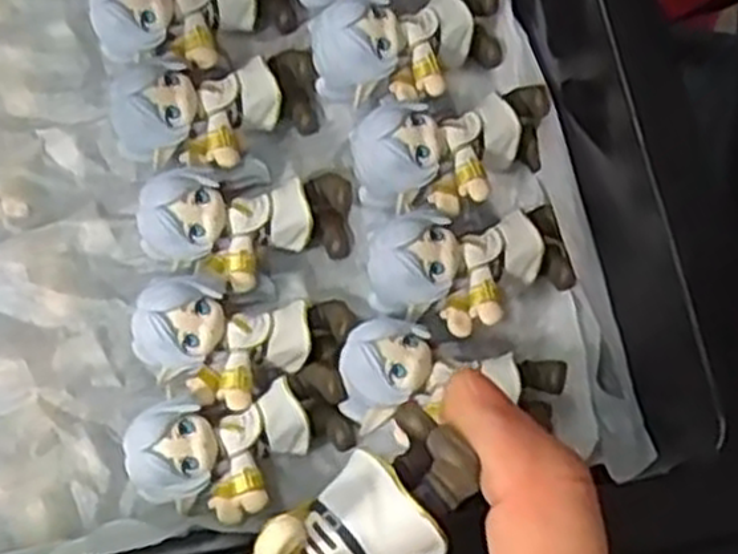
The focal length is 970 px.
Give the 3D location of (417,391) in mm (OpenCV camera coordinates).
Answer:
(14, 32, 271)

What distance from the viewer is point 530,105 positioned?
310 millimetres

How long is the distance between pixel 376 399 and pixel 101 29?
142 mm

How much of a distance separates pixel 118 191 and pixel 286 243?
0.061 meters

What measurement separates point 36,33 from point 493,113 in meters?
0.152

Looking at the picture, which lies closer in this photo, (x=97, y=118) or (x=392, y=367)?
(x=392, y=367)

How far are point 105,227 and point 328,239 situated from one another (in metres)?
0.070

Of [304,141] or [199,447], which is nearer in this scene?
[199,447]

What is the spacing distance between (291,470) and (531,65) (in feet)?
0.495

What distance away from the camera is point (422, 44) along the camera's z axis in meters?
0.301

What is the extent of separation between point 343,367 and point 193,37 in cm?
11.4

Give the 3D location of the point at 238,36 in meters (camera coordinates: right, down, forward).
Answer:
(-0.043, -0.078, 0.321)

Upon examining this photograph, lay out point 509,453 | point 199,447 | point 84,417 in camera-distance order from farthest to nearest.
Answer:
point 84,417 > point 199,447 > point 509,453

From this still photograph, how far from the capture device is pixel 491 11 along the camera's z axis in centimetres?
32.0

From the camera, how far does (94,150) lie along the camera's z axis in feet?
1.034

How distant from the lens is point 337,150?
315 millimetres

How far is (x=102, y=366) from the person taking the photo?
0.292 meters

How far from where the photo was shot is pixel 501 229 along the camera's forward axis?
286mm

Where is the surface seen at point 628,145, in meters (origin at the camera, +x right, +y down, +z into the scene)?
(0.079, -0.040, 0.301)

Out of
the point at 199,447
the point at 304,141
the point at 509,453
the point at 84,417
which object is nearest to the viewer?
the point at 509,453

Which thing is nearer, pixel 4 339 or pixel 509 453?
pixel 509 453

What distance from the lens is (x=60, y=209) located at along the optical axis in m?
0.310

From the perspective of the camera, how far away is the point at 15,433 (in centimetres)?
28.1
